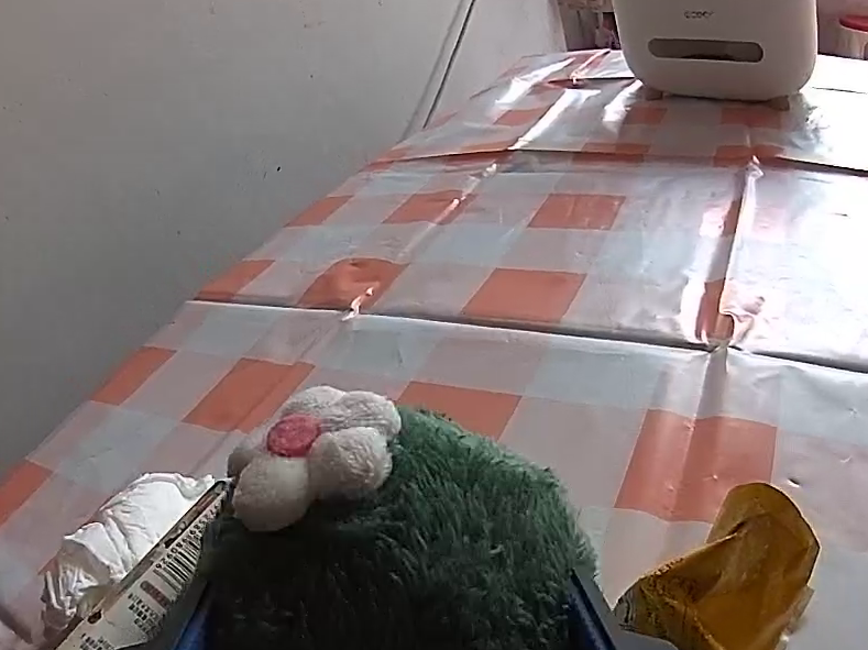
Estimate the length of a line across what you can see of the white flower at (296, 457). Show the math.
Real size ≈ 3.0 cm
Edge pixels: (236, 481), (399, 418)
Size in pixels = √((399 − 236)² + (481 − 418)²) = 175 px
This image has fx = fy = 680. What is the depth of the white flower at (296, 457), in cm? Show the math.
Depth = focal length × real size / size in pixels = 680 × 3.0 / 175 = 11.7 cm
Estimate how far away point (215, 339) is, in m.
0.407
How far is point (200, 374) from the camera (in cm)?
37.7
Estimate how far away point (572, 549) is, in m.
0.115
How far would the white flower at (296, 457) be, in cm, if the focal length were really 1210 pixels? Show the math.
Depth = focal length × real size / size in pixels = 1210 × 3.0 / 175 = 20.7 cm
